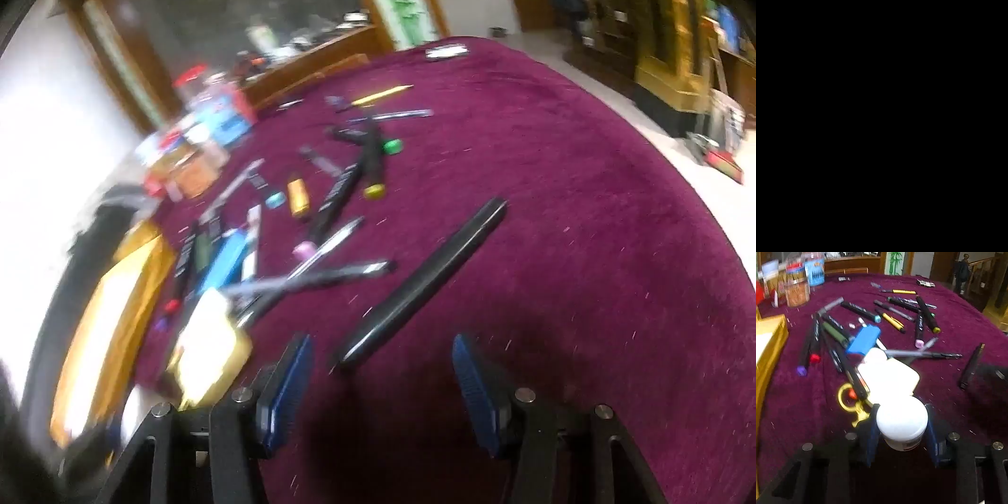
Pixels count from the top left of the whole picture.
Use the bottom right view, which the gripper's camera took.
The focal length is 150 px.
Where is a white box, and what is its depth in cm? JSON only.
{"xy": [889, 377], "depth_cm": 17.2}
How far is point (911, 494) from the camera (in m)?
0.10
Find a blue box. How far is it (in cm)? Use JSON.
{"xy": [863, 340], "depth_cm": 21.0}
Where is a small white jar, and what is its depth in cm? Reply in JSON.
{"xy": [901, 426], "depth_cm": 9.2}
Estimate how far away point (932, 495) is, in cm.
10.1
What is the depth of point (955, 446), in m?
0.07
